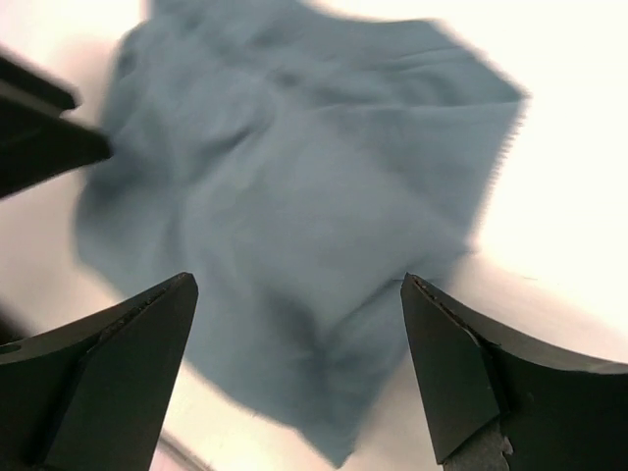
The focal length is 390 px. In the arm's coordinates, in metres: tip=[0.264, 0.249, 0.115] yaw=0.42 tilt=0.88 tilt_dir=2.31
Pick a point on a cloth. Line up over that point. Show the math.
Cloth: at (306, 154)
Where the gripper would land: (362, 258)
Error right in the image ≈ -0.038 m
Error up in the image ≈ 0.067 m
Image right, in the arm's axes = (cos(yaw), sin(yaw)) = (cos(0.42), sin(0.42)) = (0.913, 0.408)
Image up, in the arm's axes = (-sin(yaw), cos(yaw)) = (-0.408, 0.913)
Move = error right · image right + error up · image up = -0.038 · (0.913, 0.408) + 0.067 · (-0.408, 0.913) = (-0.062, 0.046) m
Target = tip + move = (0.264, 0.249) + (-0.062, 0.046) = (0.202, 0.295) m
Distance to move = √((-0.062)² + 0.046²) = 0.077 m
Lined up already (within 0.02 m)? 0.077 ≥ 0.02, so no
